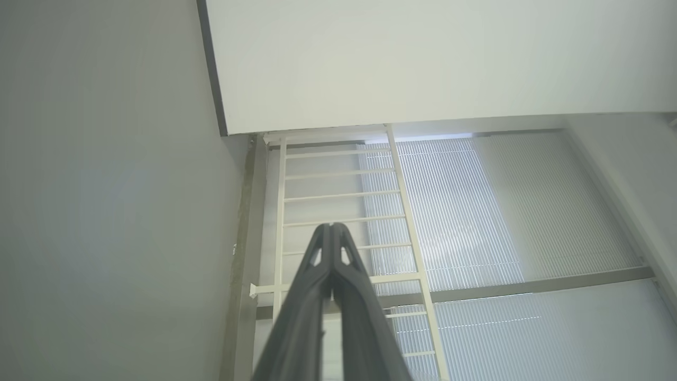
the spot at (457, 217) camera range - 1.37 metres
distance camera to the spot at (491, 199) - 1.41 metres
the spot at (578, 221) observed depth - 1.33 metres
distant one of the spot at (485, 264), the spot at (568, 148) - The spot at (568, 148)
sensor-to-spot at (493, 211) distance - 1.37 metres
camera range to the spot at (503, 280) - 1.21 metres
range the spot at (491, 199) to the spot at (493, 211) - 0.07 metres
